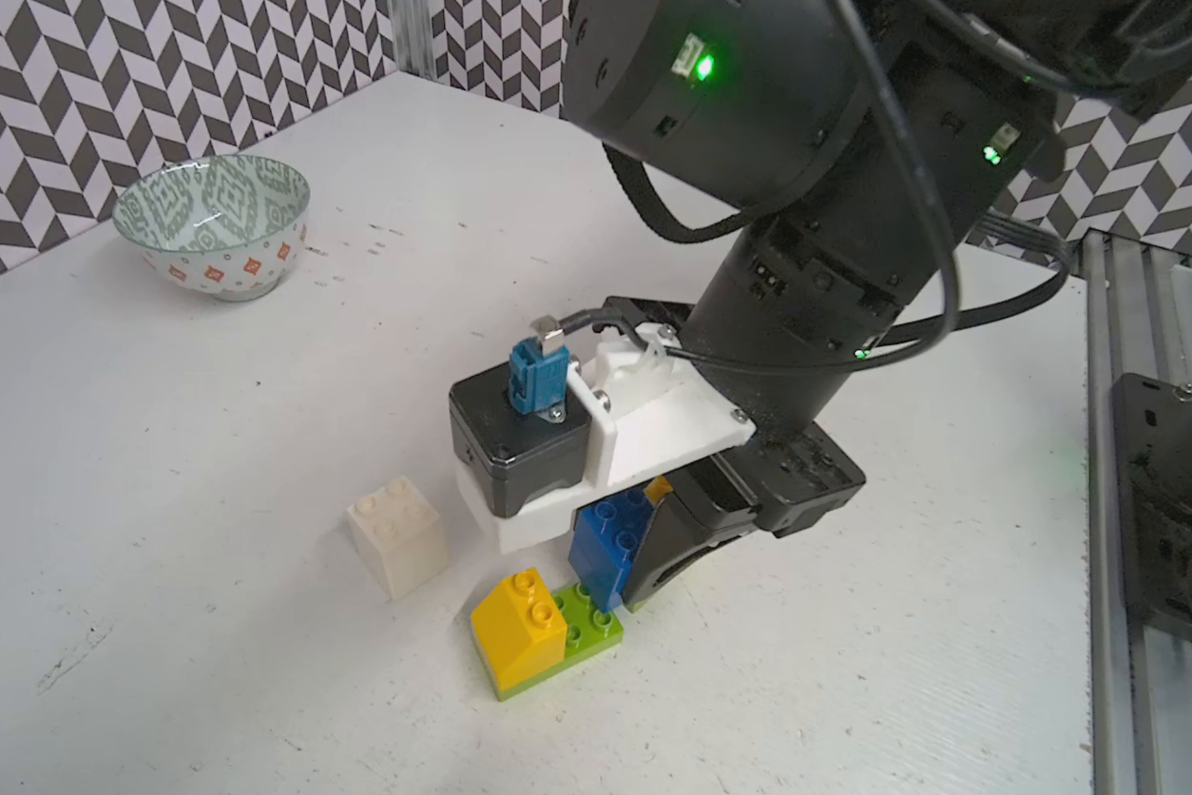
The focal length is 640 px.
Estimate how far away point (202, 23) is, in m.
0.514
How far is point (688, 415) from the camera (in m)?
0.204
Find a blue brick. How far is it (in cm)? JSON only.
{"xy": [624, 535], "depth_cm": 26.7}
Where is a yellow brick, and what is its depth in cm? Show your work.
Position in the image: (516, 623)
Opposite edges: (479, 649), (557, 609)
Apparent size = √((557 − 479)² + (649 − 609)²) = 88 px
True size ≈ 3.7 cm
Depth = focal length × true size ÷ apparent size = 640 × 3.7 ÷ 88 = 26.9 cm
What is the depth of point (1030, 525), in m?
0.346
